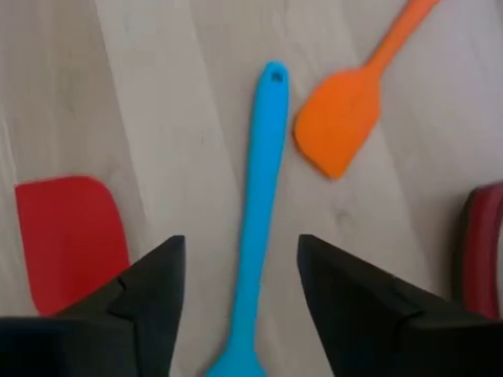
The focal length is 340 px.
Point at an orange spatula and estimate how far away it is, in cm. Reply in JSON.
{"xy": [348, 105], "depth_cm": 18.6}
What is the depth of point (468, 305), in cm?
16.4
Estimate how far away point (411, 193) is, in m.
0.19
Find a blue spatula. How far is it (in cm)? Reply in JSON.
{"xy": [254, 209], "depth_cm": 15.9}
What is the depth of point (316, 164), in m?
0.17
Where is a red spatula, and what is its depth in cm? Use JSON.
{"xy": [72, 239], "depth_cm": 13.8}
